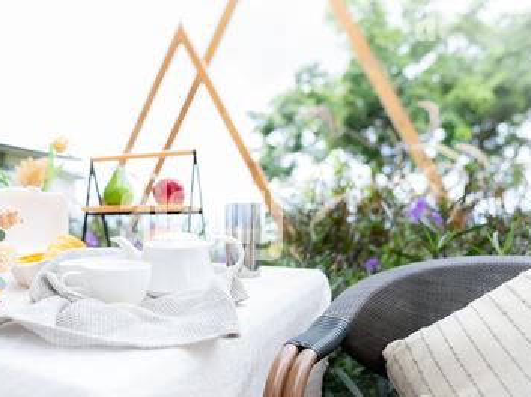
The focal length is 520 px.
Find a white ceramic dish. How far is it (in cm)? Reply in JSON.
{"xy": [109, 278], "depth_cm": 75.3}
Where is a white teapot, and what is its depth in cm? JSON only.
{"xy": [179, 260], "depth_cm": 84.0}
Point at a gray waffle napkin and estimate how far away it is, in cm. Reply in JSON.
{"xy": [121, 318], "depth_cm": 69.6}
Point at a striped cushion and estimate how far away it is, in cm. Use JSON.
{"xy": [476, 370], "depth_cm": 74.1}
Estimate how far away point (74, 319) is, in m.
0.678
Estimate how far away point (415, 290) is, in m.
1.036
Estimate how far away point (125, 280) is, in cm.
75.5
